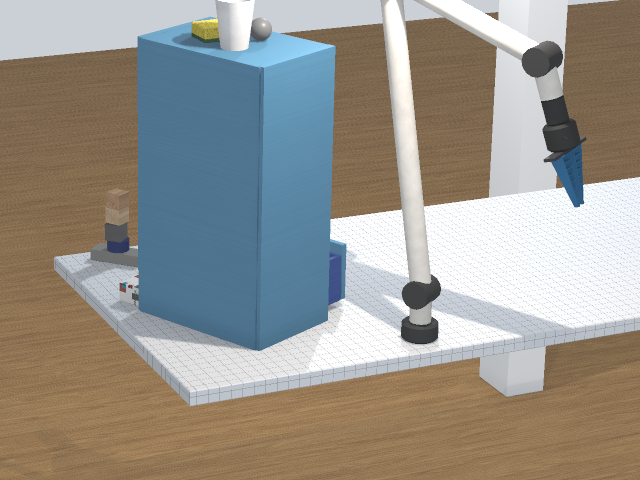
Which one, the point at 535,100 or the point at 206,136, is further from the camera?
the point at 535,100

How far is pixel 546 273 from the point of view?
180.86 inches

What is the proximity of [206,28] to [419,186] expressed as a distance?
48.8 centimetres

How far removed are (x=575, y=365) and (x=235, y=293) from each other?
86.47 inches

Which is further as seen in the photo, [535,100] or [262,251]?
[535,100]

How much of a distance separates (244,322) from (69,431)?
163.4 centimetres

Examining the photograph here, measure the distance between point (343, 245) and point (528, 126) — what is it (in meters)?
1.476

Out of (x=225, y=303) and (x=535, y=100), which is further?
(x=535, y=100)

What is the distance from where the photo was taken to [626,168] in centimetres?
782.7

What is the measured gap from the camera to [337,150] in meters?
7.938

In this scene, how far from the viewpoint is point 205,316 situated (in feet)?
13.898

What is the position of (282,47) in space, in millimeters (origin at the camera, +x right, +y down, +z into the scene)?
(-69, -353, 4119)

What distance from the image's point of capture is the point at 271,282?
4.153 m

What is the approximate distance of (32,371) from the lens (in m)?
6.046

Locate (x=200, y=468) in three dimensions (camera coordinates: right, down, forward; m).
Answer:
(-0.293, 0.561, 5.515)

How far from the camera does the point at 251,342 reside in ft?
13.703

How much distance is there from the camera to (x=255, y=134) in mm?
4036
